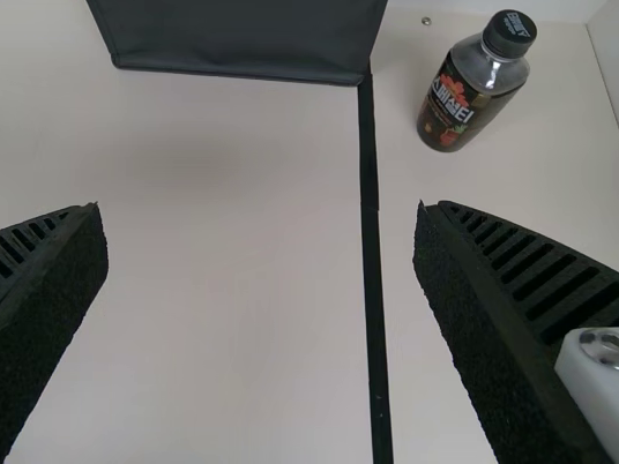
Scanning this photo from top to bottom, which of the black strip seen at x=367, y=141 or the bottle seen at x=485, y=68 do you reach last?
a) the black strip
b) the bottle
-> a) the black strip
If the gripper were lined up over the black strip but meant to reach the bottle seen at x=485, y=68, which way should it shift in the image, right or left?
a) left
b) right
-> b) right
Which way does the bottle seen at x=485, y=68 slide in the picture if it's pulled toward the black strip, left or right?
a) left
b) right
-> a) left
